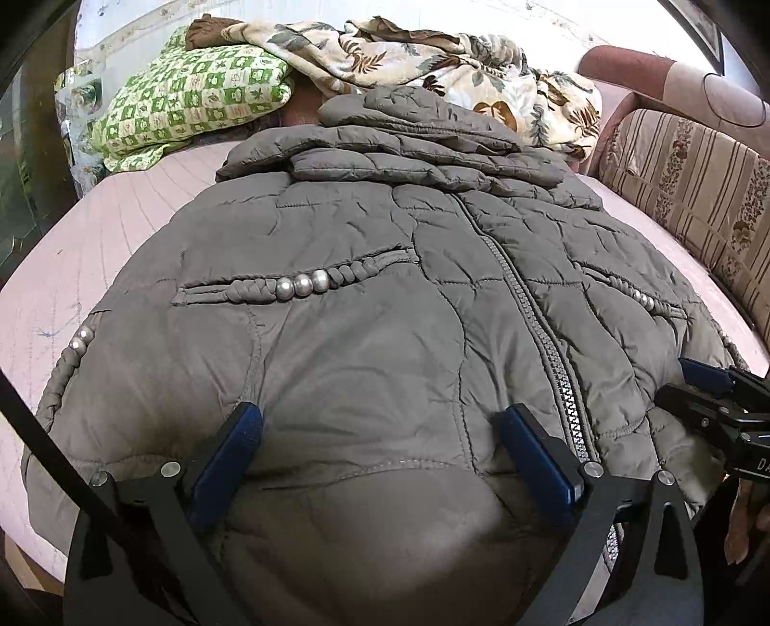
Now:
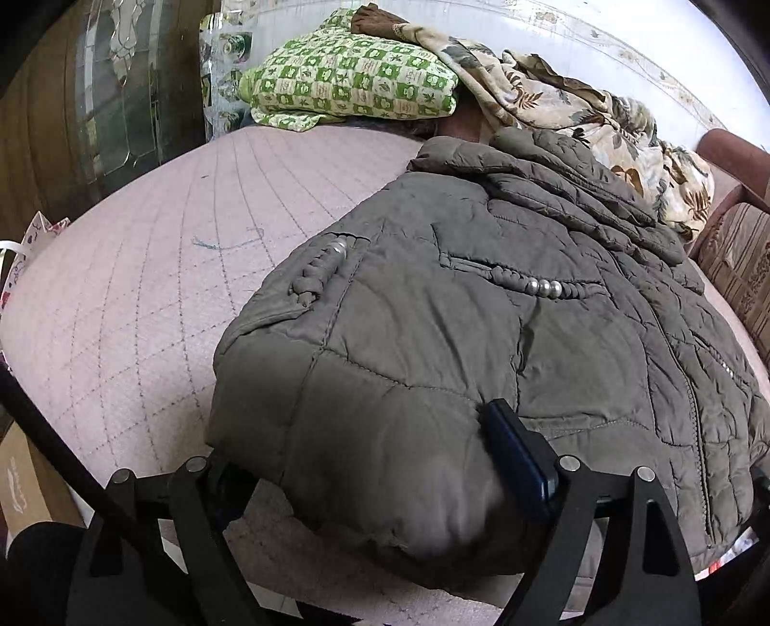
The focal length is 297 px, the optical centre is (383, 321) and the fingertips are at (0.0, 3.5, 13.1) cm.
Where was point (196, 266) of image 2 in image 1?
[38, 358]
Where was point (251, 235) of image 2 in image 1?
[73, 312]
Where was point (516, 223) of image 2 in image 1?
[305, 206]
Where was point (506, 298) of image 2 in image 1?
[246, 319]
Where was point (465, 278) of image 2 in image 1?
[198, 311]
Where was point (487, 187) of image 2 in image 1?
[289, 172]
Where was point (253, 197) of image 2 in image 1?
[84, 265]
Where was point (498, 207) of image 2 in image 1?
[288, 193]
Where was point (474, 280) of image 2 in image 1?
[207, 311]
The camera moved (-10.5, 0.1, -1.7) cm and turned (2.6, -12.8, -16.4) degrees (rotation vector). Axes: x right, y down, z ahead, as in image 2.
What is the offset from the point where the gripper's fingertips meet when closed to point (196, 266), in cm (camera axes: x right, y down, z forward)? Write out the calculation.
In image 1: (38, 358)
Lens distortion: too large to triangulate
Depth by eye ≈ 18.0 cm
Right of the camera ≈ -13.5 cm
Down from the camera ≈ -4.0 cm
From the fingertips = (right, down, depth) - fingertips = (-13.5, -4.0, 18.0) - (0.0, 3.5, 13.1) = (-13.5, -7.5, 4.9) cm
Between the fingers? no
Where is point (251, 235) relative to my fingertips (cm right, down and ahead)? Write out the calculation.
In image 1: (73, 312)
Lens distortion: too large to triangulate
Depth by eye ≈ 21.4 cm
Right of the camera ≈ -10.6 cm
Down from the camera ≈ -6.9 cm
From the fingertips = (right, down, depth) - fingertips = (-10.6, -6.9, 21.4) - (0.0, 3.5, 13.1) = (-10.6, -10.4, 8.3) cm
Between the fingers? no
